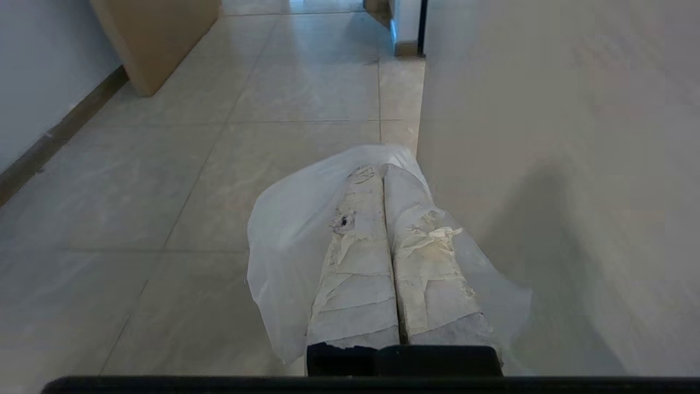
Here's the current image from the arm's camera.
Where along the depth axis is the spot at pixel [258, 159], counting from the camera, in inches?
The spot at pixel [258, 159] is at a depth of 49.1 inches.
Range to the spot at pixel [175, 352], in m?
The depth of the spot at pixel [175, 352] is 0.784 metres.
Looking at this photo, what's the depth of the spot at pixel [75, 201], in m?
The camera sees the spot at pixel [75, 201] at a depth of 1.137 metres.
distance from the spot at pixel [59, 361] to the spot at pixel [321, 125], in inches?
A straight line from the spot at pixel [59, 361] to the spot at pixel [321, 125] would be 40.6 inches long.
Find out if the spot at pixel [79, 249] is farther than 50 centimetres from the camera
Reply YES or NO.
YES.
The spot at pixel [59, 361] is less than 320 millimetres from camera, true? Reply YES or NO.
NO.
